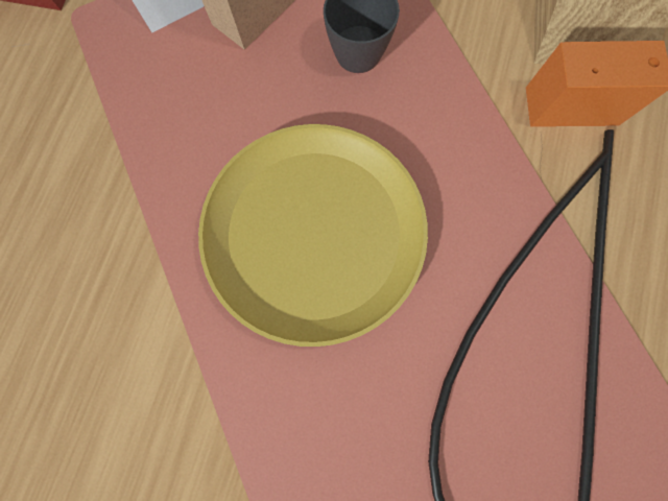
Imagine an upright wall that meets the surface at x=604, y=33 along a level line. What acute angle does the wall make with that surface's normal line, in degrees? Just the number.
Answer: 51
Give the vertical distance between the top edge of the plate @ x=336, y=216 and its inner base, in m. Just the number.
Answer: 0.012
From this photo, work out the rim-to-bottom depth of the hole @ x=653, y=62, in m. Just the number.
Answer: 0.003
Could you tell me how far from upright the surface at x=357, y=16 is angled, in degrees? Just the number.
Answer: 14
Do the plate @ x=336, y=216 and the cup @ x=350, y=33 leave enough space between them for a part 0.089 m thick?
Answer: no
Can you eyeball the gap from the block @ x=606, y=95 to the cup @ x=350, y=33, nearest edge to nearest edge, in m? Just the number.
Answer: 0.107
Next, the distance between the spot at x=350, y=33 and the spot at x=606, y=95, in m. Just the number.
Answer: 0.186
